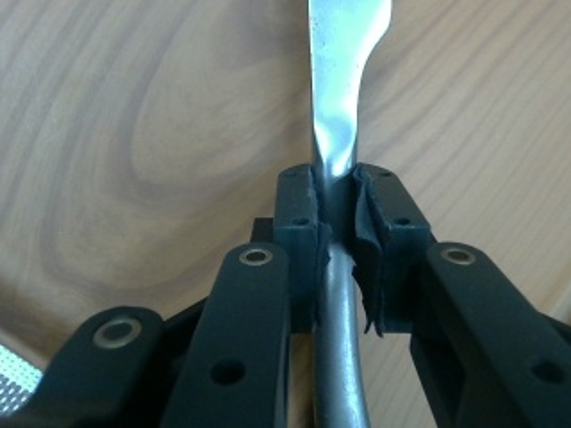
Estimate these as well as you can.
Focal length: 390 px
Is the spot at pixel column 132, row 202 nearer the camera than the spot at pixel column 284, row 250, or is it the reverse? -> The spot at pixel column 284, row 250, by the look of it.
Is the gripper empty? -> No, it's holding something.
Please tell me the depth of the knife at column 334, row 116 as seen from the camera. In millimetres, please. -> Approximately 98mm.
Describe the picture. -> A black robotic gripper holds a shiny metal table knife between its worn finger pads above a wood-grain surface.
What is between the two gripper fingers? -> It is a silver metal table knife.
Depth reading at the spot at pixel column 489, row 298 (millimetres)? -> The camera is 60mm from the spot at pixel column 489, row 298.
